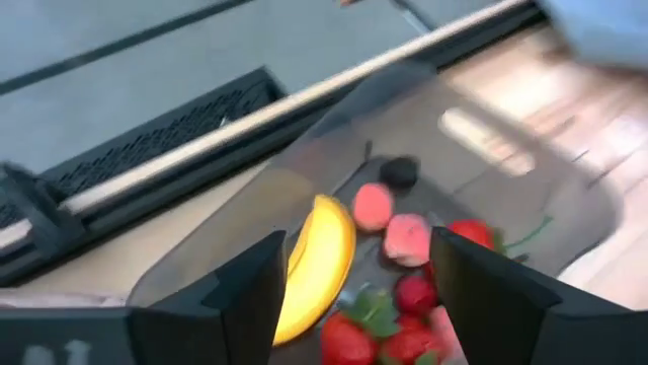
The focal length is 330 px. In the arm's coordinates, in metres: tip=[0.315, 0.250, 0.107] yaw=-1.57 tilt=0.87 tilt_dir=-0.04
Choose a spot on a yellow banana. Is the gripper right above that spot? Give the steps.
Yellow banana: pixel (319, 265)
Going straight down, the gripper lands at: (338, 295)
Offset right in the picture ≈ -0.011 m
Offset up in the picture ≈ 0.015 m
Picture right, in the arm's axes = (cos(yaw), sin(yaw)) = (cos(-1.57), sin(-1.57)) = (0.001, -1.000)
Picture up, in the arm's axes = (-sin(yaw), cos(yaw)) = (1.000, 0.001)
Move = offset right * picture right + offset up * picture up = -0.011 * (0.001, -1.000) + 0.015 * (1.000, 0.001) = (0.015, 0.011) m
Goal = tip + move = (0.315, 0.250) + (0.015, 0.011) = (0.330, 0.261) m
Distance to move = sqrt(0.015^2 + 0.011^2) = 0.019 m
Lined up (within 0.02 m)? 0.019 < 0.02, so yes
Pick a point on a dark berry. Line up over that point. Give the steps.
Dark berry: pixel (399, 173)
Going straight down, the gripper lands at: (338, 295)
Offset right in the picture ≈ 0.046 m
Offset up in the picture ≈ 0.087 m
Picture right, in the arm's axes = (cos(yaw), sin(yaw)) = (cos(-1.57), sin(-1.57)) = (0.001, -1.000)
Picture up, in the arm's axes = (-sin(yaw), cos(yaw)) = (1.000, 0.001)
Move = offset right * picture right + offset up * picture up = 0.046 * (0.001, -1.000) + 0.087 * (1.000, 0.001) = (0.087, -0.046) m
Goal = tip + move = (0.315, 0.250) + (0.087, -0.046) = (0.402, 0.204) m
Distance to move = sqrt(0.087^2 + (-0.046)^2) = 0.098 m
Lined up before the move (within 0.02 m)? 0.098 >= 0.02, so no
